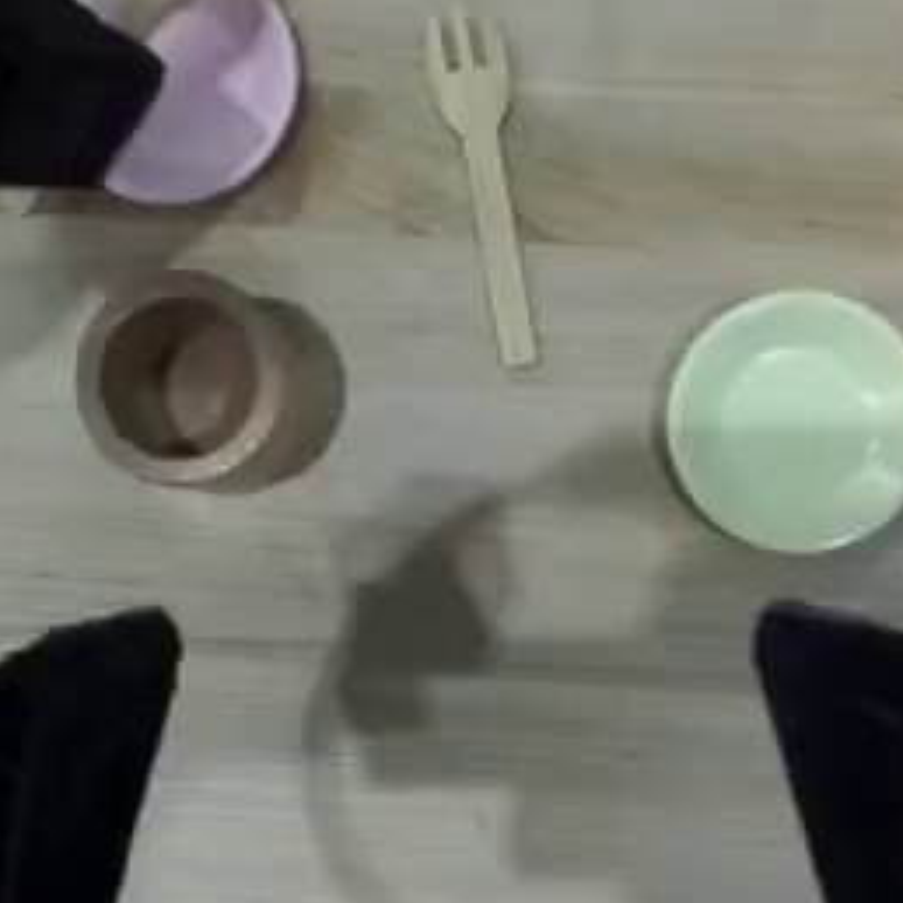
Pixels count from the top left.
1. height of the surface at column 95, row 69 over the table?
About 10.2 cm
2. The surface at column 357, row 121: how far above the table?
About 0.0 cm
